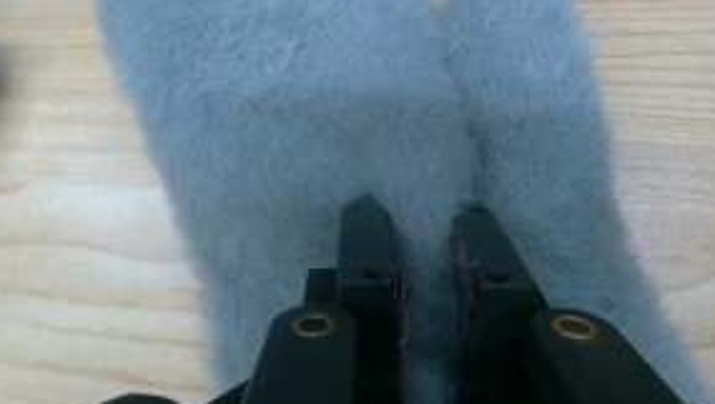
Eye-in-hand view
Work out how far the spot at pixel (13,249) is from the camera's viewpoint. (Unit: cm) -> 13.6 cm.
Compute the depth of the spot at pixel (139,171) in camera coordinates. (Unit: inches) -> 5.6 in.
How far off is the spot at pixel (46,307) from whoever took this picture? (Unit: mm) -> 129 mm.
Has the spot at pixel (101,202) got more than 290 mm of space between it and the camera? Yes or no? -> No.
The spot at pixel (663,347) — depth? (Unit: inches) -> 4.0 in.
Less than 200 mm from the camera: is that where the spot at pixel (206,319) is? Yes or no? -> Yes.
